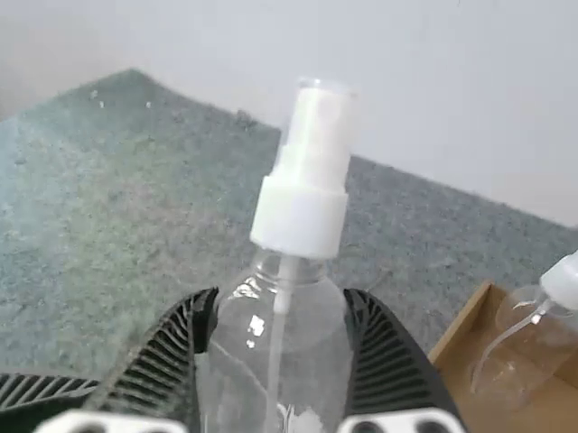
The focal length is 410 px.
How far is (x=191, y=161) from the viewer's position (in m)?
0.451

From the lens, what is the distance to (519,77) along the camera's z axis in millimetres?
369

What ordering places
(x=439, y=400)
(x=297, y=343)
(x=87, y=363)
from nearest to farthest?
(x=439, y=400) → (x=297, y=343) → (x=87, y=363)

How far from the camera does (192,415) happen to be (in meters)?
0.080

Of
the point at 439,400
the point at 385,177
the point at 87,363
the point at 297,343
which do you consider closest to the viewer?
the point at 439,400

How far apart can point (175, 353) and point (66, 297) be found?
0.283 meters

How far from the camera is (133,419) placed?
7.1 cm

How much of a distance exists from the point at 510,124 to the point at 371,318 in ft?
1.192

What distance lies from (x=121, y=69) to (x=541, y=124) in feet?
1.772

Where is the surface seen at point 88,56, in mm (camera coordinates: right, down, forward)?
(-298, -239, 627)

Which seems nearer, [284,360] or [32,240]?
[284,360]

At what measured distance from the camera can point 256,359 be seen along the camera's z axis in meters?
0.111

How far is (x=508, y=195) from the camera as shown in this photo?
16.90 inches

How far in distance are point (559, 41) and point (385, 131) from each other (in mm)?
171

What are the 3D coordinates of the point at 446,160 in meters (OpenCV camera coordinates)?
(0.173, -0.057, 0.441)

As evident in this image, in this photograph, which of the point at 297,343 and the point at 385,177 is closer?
the point at 297,343

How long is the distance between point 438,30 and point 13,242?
0.429 metres

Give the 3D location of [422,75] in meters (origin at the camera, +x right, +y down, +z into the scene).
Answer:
(0.134, -0.135, 0.403)

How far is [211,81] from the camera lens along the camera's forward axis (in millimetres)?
545

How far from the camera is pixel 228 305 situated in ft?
0.375

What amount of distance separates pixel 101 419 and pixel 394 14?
410mm

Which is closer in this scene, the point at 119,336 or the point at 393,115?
the point at 119,336

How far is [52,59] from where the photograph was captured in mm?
654
